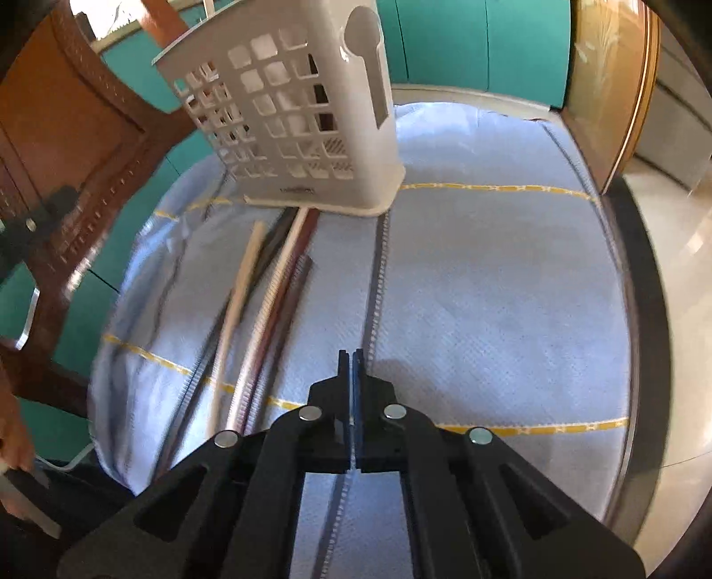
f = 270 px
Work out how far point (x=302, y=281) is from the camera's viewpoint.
16.9 centimetres
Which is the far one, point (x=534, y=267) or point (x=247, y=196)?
Point (x=247, y=196)
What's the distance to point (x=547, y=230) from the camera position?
14.6 centimetres
